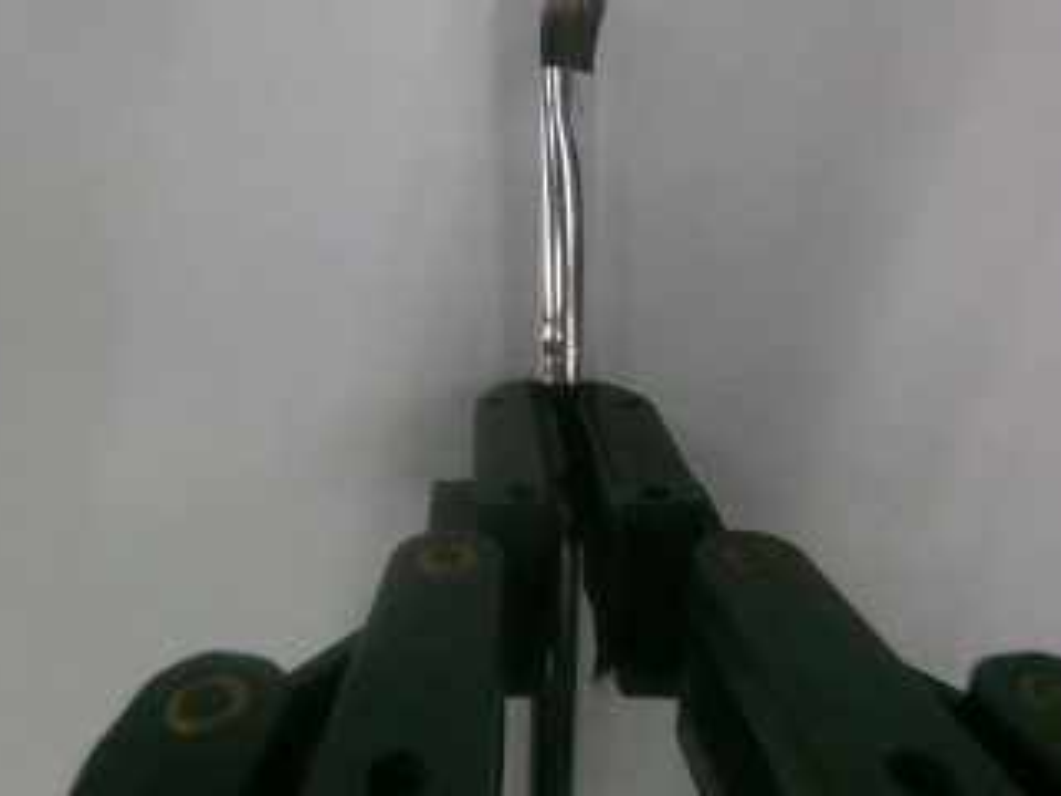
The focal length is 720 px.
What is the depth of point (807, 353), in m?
0.105
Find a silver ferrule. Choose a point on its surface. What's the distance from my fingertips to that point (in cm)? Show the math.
Where the fingertips would meet: pixel (553, 445), depth ≈ 11.4 cm
Silver ferrule: pixel (565, 84), depth ≈ 9.4 cm
Forward = object depth - fingertip depth = 9.4 - 11.4 = -2.0 cm
Right of the fingertips ≈ 0.0 cm
Down from the fingertips ≈ -4.8 cm
Total distance = sqrt(forward^2 + right^2 + down^2) = sqrt((-2.0)^2 + 0.0^2 + (-4.8)^2) = 5.2 cm
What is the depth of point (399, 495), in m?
0.106
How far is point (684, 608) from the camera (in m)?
0.072
